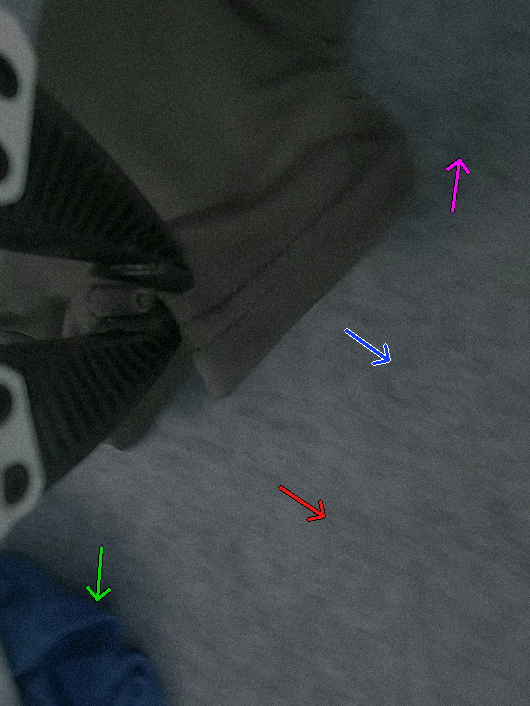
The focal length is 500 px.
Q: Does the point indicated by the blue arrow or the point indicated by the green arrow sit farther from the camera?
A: Of the point indicated by the blue arrow and the point indicated by the green arrow, the more distant from the viewpoint is the point indicated by the green arrow.
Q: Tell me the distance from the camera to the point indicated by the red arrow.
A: The point indicated by the red arrow has a depth from the camera of 19.9 cm.
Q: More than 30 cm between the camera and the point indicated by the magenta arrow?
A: no
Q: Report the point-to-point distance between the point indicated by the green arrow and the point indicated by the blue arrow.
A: In the real scene, the point indicated by the green arrow and the point indicated by the blue arrow are separated by 17.1 cm, point to point.
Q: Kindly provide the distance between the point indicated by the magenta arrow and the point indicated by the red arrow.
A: The distance separating the point indicated by the magenta arrow and the point indicated by the red arrow is roughly 14.1 cm.
